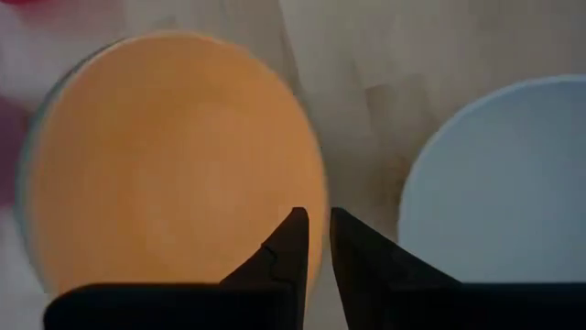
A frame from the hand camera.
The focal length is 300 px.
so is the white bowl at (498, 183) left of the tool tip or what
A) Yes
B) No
B)
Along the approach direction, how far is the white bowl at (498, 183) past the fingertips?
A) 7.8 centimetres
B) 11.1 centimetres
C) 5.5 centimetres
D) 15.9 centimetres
A)
